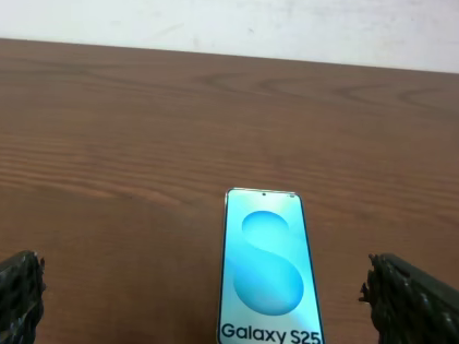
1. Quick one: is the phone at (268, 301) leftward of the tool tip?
No
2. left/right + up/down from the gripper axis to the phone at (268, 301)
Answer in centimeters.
Right: 4.5 cm, down: 13.2 cm
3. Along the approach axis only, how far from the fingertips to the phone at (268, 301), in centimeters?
10.3 cm
